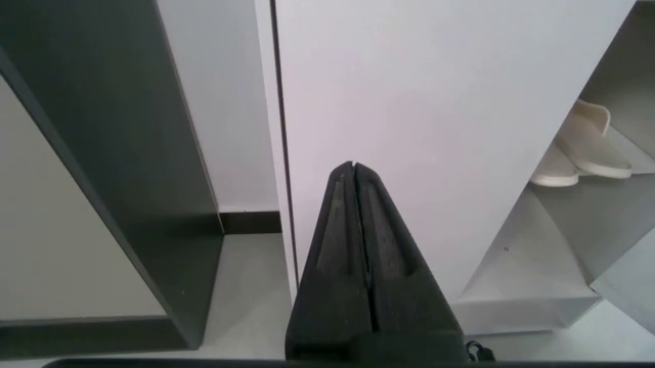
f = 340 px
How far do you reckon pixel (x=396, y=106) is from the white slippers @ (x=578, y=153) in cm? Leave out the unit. 29
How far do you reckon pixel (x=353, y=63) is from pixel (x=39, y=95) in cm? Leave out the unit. 23
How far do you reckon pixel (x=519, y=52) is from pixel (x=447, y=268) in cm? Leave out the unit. 27
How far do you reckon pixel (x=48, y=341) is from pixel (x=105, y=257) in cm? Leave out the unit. 30
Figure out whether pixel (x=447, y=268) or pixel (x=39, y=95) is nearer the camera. pixel (x=39, y=95)
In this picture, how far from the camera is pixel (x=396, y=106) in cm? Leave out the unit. 25
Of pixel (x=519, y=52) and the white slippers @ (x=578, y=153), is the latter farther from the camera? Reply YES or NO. YES.
